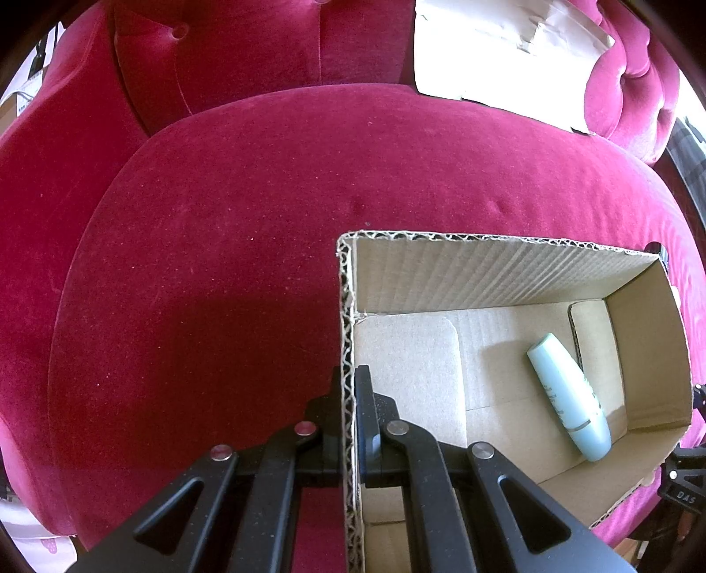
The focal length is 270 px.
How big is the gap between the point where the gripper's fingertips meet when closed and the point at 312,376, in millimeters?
18

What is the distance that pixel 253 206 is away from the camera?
0.565ft

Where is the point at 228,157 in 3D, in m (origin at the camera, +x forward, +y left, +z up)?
(0.196, 0.106, 0.129)

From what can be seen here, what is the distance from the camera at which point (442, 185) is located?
17.8 cm

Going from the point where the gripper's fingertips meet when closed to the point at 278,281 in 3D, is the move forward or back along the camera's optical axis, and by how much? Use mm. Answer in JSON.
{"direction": "forward", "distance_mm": 20}

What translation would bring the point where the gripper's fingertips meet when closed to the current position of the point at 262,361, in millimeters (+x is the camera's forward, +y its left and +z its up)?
(3, 45, 6)

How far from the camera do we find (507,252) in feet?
0.301

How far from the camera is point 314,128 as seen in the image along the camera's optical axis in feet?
0.676

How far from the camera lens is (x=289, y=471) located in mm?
61

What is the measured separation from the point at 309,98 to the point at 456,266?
0.262 m

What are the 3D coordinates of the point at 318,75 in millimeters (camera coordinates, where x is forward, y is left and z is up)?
(249, 39, 288)

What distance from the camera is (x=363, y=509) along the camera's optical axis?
10.7cm

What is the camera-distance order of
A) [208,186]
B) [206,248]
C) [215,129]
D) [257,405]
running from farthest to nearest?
1. [215,129]
2. [208,186]
3. [206,248]
4. [257,405]

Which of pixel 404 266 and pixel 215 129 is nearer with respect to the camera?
pixel 404 266

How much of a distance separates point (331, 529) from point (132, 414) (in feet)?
0.445

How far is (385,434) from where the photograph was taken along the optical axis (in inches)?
2.96

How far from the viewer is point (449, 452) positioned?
0.233ft

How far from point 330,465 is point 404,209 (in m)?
0.154

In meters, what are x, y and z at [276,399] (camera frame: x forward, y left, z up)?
(0.127, 0.036, -0.047)

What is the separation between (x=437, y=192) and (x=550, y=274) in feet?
0.330

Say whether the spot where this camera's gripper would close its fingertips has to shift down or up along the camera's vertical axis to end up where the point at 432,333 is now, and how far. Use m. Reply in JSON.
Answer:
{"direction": "up", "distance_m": 0.020}

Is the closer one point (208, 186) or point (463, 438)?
point (463, 438)

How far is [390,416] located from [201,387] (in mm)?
104

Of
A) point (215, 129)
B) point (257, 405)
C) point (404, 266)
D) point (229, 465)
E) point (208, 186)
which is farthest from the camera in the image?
point (215, 129)

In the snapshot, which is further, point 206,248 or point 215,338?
point 206,248

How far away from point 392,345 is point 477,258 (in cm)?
6.4

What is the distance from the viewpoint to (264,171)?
18.6cm
